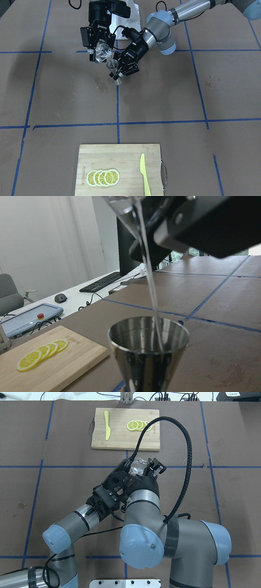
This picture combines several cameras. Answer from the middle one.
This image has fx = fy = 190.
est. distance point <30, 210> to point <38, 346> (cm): 238
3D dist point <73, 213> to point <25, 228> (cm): 61
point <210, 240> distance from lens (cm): 8
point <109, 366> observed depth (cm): 41
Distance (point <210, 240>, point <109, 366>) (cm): 39
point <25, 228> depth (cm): 231
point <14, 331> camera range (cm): 84
